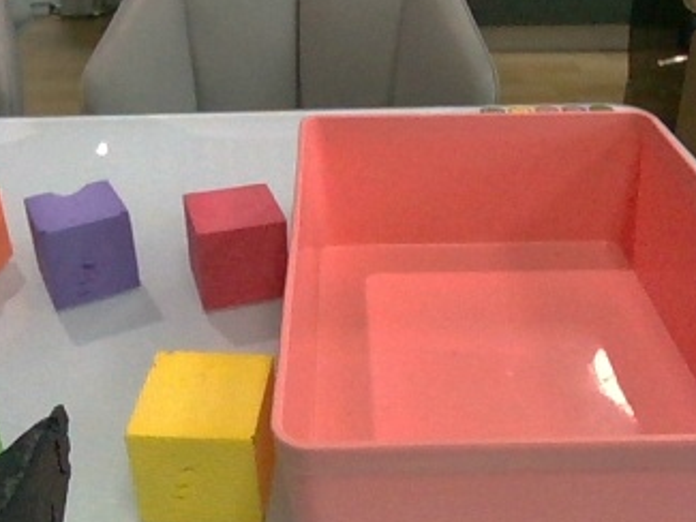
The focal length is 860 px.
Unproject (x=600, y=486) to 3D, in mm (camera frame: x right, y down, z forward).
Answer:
(97, 86, 332)

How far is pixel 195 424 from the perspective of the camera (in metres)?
0.39

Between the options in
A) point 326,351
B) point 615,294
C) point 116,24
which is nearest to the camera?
point 326,351

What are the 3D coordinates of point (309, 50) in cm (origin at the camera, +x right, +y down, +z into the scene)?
(-4.9, -26.4, 105.8)

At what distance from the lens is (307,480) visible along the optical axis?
325mm

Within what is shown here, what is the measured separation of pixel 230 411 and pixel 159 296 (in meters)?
0.22

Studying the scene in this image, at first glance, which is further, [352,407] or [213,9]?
[213,9]

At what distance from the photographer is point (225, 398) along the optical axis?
0.40 m

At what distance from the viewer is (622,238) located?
0.63 meters

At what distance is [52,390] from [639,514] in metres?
0.33

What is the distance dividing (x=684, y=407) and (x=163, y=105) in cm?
72.6

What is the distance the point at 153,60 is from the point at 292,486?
76.8 centimetres

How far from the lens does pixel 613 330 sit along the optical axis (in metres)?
0.55

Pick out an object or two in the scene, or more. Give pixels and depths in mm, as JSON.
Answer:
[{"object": "red bin", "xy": [575, 505], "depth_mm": 338}]

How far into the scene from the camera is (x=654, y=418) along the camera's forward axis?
48.0cm

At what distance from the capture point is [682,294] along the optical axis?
526 millimetres

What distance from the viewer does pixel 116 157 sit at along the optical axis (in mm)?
790

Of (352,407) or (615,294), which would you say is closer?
(352,407)
